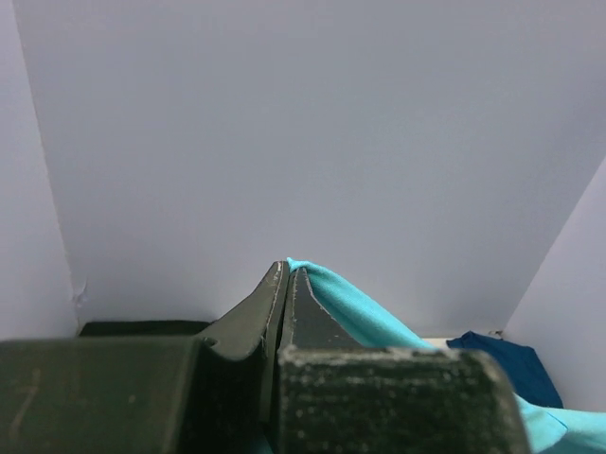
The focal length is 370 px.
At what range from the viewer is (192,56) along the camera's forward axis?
0.58 meters

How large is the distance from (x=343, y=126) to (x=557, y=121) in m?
0.47

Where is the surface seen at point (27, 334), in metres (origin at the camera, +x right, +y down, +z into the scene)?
(-0.451, 0.170, 0.608)

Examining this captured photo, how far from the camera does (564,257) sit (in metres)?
0.97

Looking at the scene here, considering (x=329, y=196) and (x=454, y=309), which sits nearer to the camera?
(x=329, y=196)

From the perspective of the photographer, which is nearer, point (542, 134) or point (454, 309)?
point (542, 134)

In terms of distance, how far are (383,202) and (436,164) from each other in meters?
0.14

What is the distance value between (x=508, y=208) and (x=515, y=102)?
0.879 feet

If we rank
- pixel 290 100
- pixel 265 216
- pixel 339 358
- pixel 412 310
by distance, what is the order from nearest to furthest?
1. pixel 339 358
2. pixel 290 100
3. pixel 265 216
4. pixel 412 310

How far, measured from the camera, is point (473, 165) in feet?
2.61

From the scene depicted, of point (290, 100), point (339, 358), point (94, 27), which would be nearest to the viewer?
point (339, 358)

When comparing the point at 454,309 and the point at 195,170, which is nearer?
the point at 195,170

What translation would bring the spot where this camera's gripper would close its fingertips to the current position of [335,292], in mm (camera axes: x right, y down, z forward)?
(20, 9, 11)

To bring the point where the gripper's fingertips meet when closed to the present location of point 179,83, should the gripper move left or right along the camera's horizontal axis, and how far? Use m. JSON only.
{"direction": "left", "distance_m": 0.191}

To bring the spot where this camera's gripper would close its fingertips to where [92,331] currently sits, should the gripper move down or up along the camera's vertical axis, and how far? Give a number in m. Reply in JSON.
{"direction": "down", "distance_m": 0.211}

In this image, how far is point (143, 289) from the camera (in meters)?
0.82

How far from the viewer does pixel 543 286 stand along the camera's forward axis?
102.9cm

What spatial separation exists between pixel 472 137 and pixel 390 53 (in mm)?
260

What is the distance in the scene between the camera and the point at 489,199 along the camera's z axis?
2.808 ft

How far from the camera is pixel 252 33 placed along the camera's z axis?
575 mm

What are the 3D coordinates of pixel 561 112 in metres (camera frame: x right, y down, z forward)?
(0.536, -0.246, 0.758)

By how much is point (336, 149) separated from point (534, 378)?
80.8cm

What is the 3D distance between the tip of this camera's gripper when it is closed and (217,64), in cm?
54.1

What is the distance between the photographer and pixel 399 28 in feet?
2.00

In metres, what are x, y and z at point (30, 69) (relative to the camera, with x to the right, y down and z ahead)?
(-0.400, -0.240, 0.544)

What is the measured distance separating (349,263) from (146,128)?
20.56 inches

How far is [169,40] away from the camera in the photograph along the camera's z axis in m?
0.56
